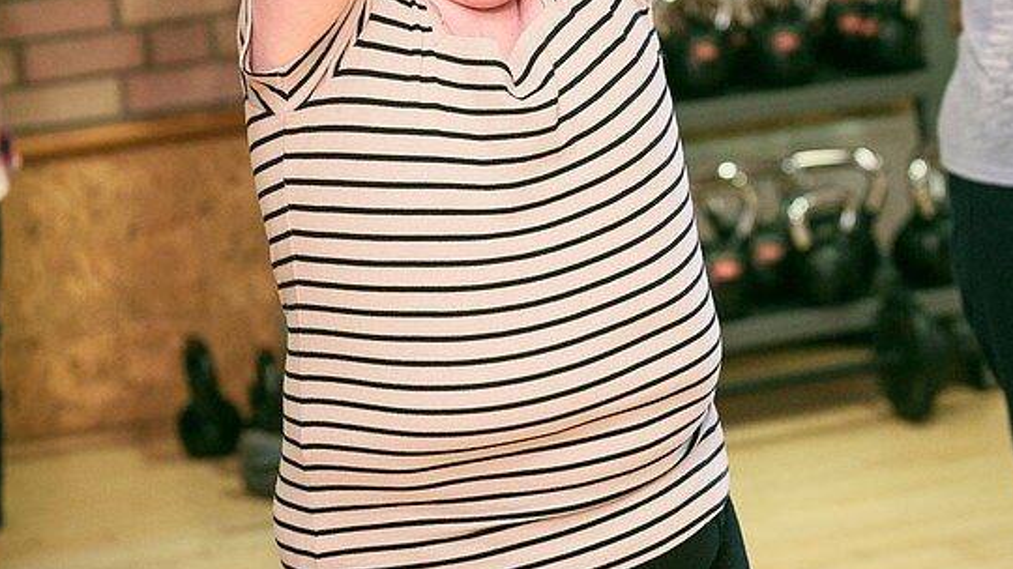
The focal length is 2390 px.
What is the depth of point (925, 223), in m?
4.926
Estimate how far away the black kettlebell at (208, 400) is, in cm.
493.0
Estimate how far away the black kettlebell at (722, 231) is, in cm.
477.0
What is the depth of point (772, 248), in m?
4.840
